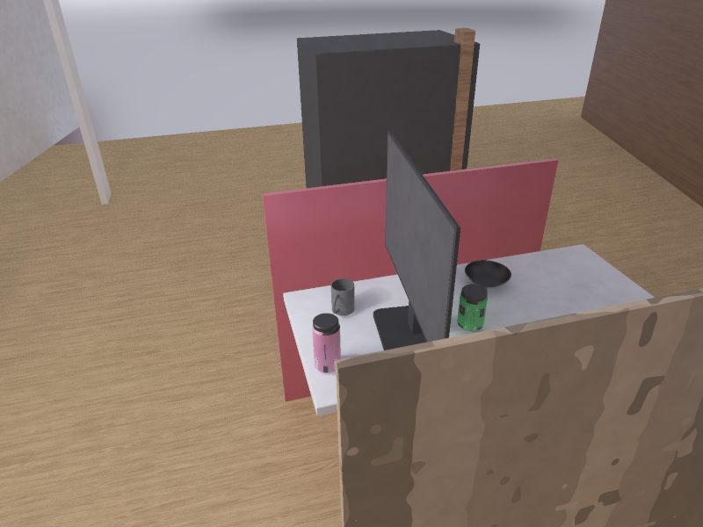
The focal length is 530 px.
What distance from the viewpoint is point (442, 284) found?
1108 millimetres

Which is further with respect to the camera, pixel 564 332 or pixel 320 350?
pixel 320 350

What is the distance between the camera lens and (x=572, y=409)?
103.4cm

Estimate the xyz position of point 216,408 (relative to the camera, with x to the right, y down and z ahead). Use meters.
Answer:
(-0.568, 0.612, 2.220)

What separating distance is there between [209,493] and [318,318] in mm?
982

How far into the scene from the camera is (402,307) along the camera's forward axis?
1.579 m

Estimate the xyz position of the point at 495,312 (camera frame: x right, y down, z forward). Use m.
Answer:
(0.428, 0.145, 1.570)

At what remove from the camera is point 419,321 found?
1.334 meters

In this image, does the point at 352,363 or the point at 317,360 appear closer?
the point at 352,363

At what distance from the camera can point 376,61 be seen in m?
2.611

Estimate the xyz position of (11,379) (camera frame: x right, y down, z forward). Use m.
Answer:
(-1.536, 0.526, 2.385)

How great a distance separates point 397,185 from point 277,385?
1.253m

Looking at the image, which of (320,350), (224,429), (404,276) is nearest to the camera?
(320,350)

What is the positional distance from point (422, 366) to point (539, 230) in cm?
147.5

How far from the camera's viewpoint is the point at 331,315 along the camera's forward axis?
1323mm

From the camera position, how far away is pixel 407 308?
5.166 feet

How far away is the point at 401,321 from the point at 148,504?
3.722ft

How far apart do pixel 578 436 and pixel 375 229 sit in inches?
41.18

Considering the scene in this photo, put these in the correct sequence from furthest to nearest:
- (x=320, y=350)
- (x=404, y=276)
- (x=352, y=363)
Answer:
(x=404, y=276) → (x=320, y=350) → (x=352, y=363)

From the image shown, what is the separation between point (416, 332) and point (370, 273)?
1.938 ft

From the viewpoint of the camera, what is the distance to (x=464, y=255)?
82.95 inches

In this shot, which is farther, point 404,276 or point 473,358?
point 404,276

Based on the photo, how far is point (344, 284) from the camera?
158.5 cm
